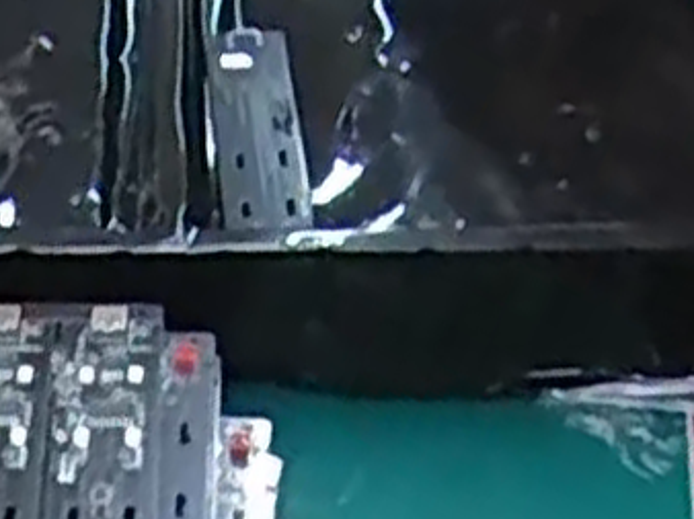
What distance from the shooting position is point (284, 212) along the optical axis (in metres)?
0.390

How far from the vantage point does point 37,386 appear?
12.78 inches

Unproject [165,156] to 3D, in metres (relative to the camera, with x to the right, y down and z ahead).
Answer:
(-0.051, -0.028, 0.404)

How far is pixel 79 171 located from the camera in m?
0.401

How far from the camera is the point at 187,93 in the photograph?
418 mm

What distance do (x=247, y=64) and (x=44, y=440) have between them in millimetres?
151

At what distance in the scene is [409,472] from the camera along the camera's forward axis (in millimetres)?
385

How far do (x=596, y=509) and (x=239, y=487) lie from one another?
10.7cm

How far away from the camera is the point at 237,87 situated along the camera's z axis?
42.2cm

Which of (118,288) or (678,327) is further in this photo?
(678,327)

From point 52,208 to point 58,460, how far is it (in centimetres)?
9.6

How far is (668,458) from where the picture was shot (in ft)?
1.317

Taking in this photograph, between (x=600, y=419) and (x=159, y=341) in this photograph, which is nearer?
(x=159, y=341)

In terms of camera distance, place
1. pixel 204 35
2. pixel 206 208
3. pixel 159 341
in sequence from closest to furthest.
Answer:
1. pixel 159 341
2. pixel 206 208
3. pixel 204 35

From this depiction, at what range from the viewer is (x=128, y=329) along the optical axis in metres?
0.335

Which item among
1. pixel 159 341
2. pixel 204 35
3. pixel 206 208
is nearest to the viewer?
pixel 159 341

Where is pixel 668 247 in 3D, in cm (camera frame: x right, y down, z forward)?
(7.7, -0.3, 36.3)

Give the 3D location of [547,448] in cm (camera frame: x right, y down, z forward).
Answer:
(5.2, 4.9, 39.7)

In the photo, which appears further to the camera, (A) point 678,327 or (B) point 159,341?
(A) point 678,327

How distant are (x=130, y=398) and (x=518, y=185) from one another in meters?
0.141

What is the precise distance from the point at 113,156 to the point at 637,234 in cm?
14.4

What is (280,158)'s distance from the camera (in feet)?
1.315

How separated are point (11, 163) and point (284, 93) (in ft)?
0.266
